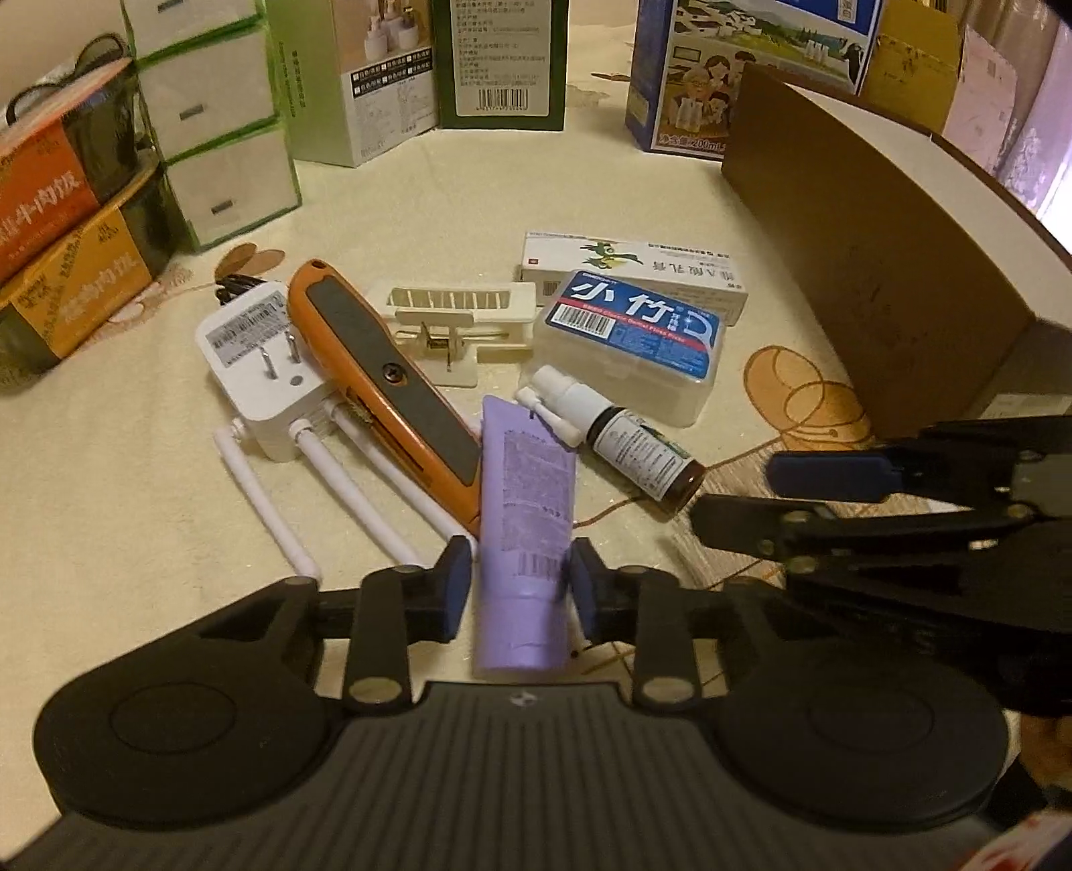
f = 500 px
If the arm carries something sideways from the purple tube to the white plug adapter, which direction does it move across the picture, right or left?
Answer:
Left
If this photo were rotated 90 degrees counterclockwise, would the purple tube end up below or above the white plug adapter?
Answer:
Above
